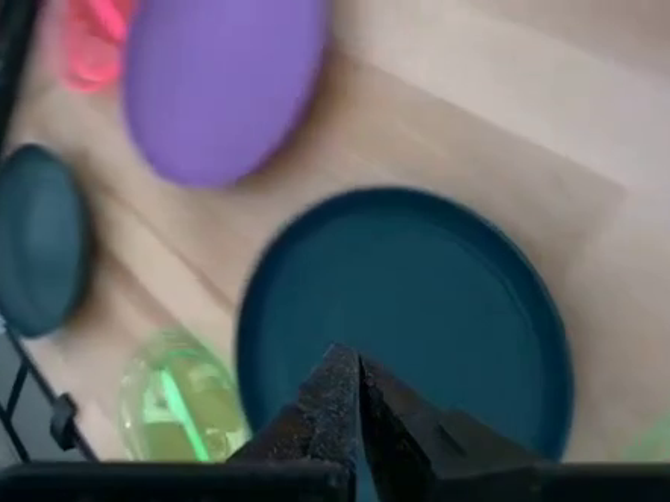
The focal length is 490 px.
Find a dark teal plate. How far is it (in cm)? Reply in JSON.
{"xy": [394, 278], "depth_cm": 28.0}
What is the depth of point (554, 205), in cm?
24.0
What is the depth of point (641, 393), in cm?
22.0
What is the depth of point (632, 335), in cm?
22.2
